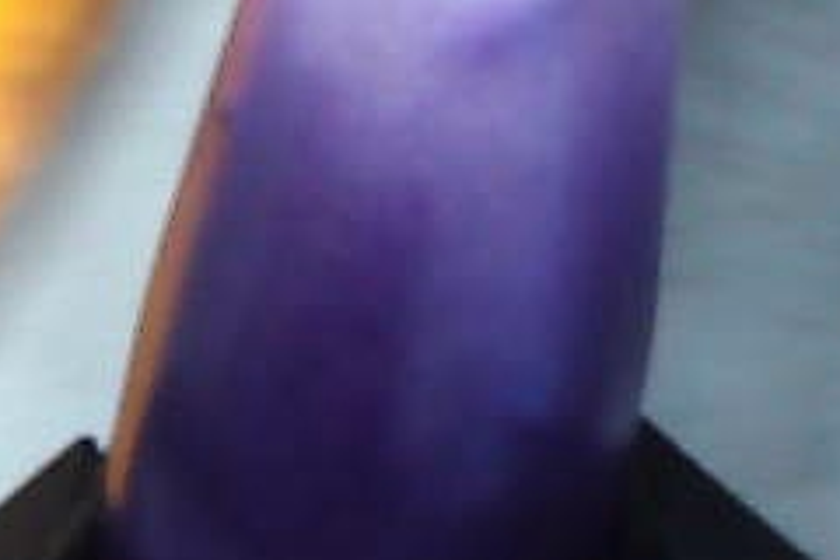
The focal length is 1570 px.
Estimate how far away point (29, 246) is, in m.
0.171
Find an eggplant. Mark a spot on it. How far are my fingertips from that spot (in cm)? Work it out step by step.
Where the fingertips would meet: at (362, 482), depth ≈ 12.3 cm
Eggplant: at (411, 323), depth ≈ 9.1 cm
Ahead = object depth - fingertip depth = 9.1 - 12.3 = -3.2 cm
Right of the fingertips ≈ 0.3 cm
Down from the fingertips ≈ -1.7 cm
Total distance = √(ahead² + right² + down²) = √((-3.2)² + 0.3² + (-1.7)²) = 3.6 cm
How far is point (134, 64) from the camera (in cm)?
16.2
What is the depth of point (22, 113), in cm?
15.0
